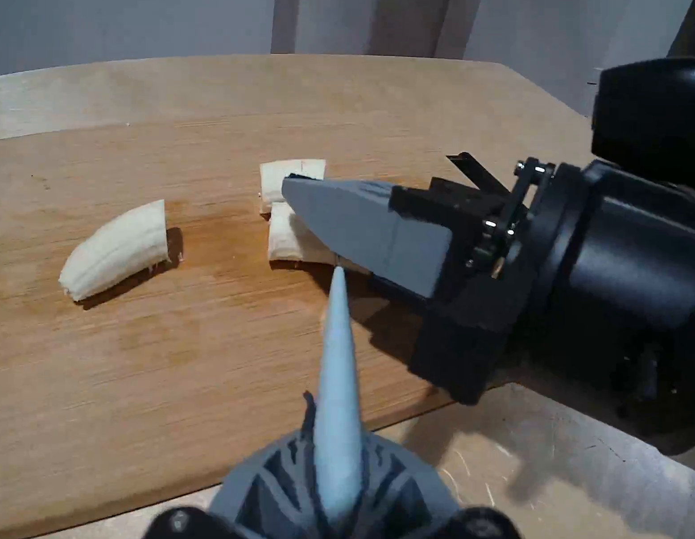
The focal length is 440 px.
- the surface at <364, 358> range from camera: 7.5 inches
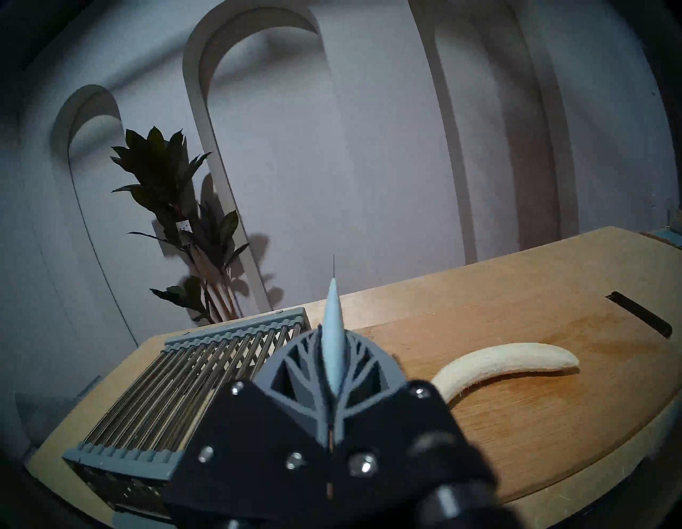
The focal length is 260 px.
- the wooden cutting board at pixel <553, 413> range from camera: 6.8 inches
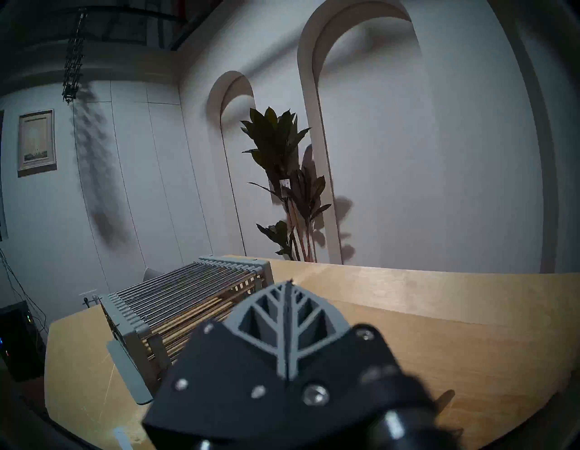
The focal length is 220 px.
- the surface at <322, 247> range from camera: 66.4 inches
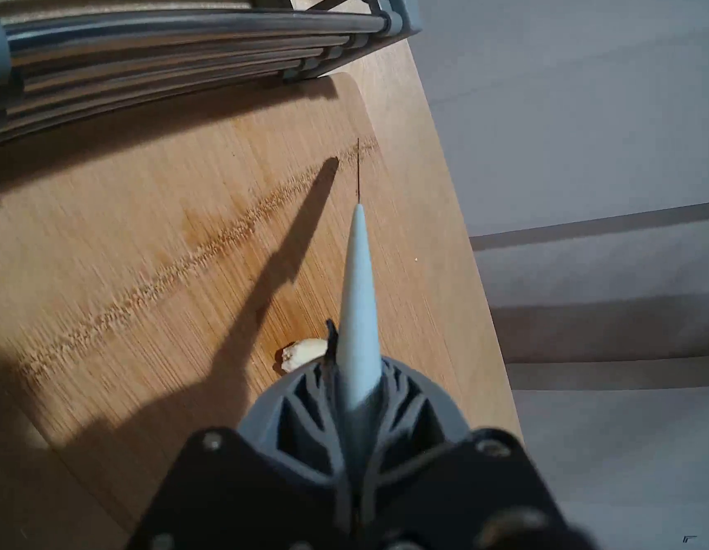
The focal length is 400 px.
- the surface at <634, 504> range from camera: 85.0 inches
